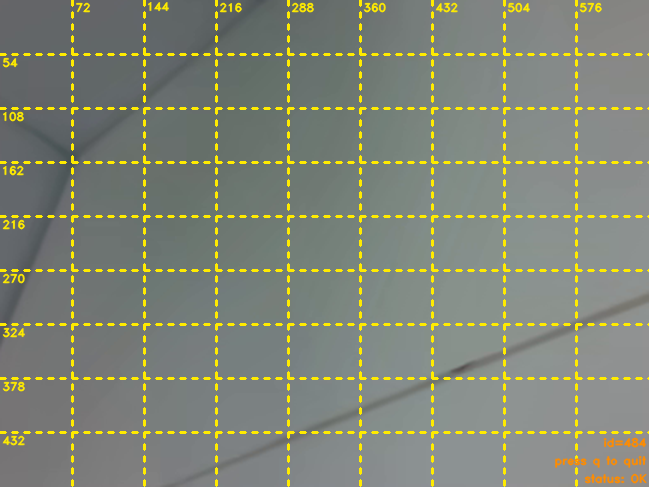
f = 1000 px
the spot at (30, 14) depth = 112.0cm.
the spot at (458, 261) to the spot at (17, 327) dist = 69.1cm.
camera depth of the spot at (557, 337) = 48.0cm.
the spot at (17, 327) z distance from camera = 111.2cm.
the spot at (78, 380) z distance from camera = 89.9cm.
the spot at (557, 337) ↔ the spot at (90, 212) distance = 75.4cm.
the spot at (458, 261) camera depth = 56.8cm.
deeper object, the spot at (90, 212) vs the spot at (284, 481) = The spot at (90, 212).
